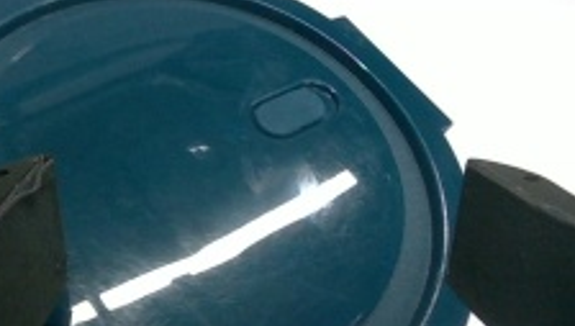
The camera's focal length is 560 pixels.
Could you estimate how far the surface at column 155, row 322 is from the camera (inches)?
3.9 inches.
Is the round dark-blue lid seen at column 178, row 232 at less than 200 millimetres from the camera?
Yes.
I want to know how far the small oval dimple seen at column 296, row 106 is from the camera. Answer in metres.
0.153 metres.
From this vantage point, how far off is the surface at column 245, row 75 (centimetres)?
15.5 centimetres.
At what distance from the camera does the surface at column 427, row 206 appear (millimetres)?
149 millimetres.
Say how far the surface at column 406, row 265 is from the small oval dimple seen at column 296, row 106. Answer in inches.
2.0 inches.
